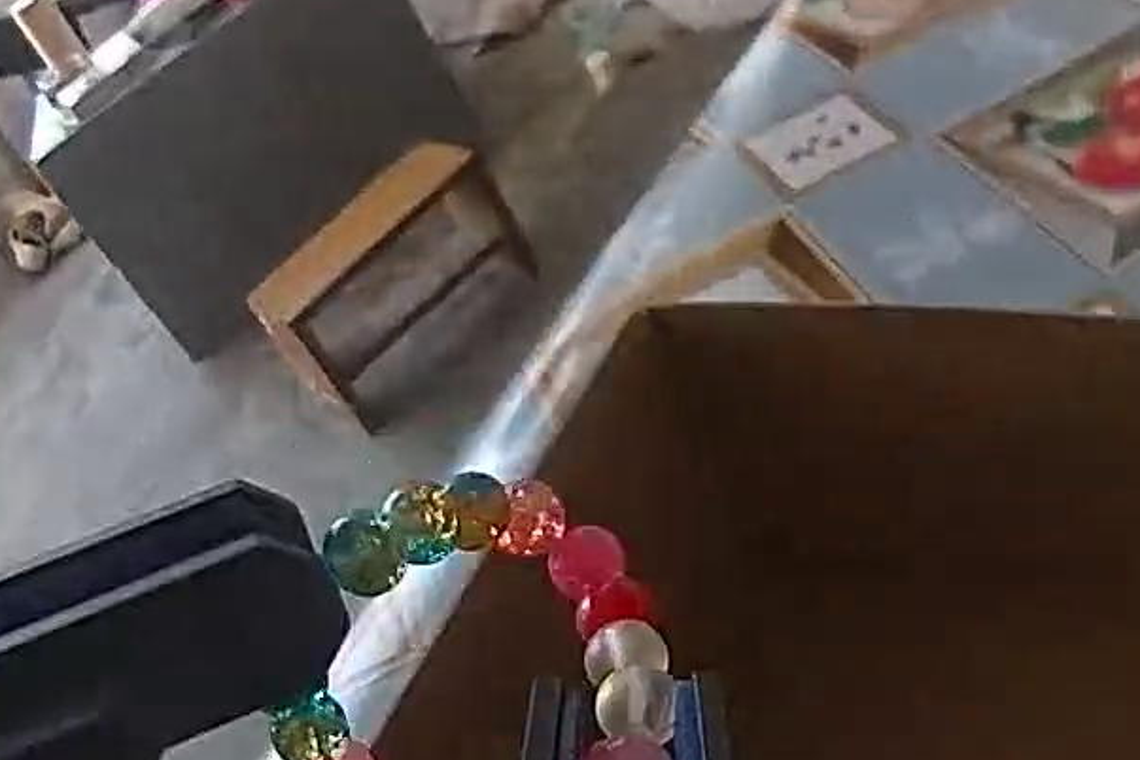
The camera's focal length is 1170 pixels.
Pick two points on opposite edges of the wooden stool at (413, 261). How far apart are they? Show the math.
True span ≈ 32.9 cm
Edges: (295, 369), (495, 187)
Apparent span = √((495 - 295)² + (369 - 187)²) = 270 px
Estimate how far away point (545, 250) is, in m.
1.454
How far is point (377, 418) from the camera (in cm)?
135.1
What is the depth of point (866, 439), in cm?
31.7
